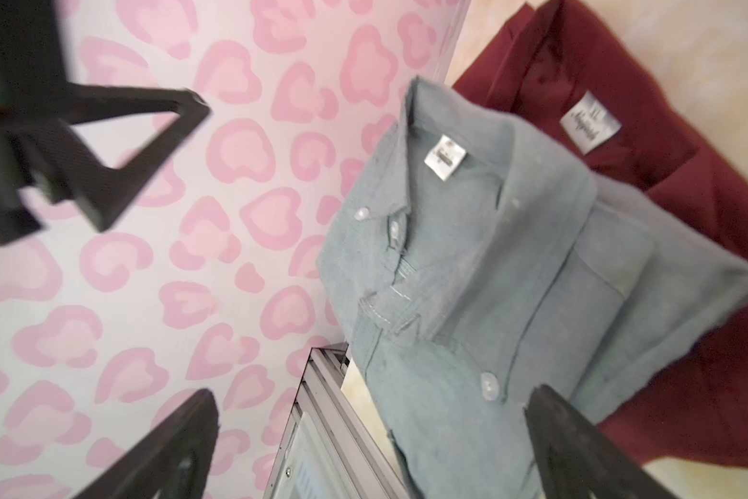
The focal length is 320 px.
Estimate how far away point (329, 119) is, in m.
0.397
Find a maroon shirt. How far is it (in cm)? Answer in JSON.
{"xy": [734, 406], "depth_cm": 12.5}
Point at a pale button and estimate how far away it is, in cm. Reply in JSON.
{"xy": [488, 380], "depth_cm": 16.2}
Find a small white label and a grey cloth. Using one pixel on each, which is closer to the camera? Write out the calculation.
Small white label: pixel (587, 122), depth ≈ 19.9 cm
Grey cloth: pixel (514, 276), depth ≈ 15.7 cm
Compare the depths: 15.7 < 19.9
Closer: grey cloth
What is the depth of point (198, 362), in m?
0.375
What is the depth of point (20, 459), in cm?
30.8
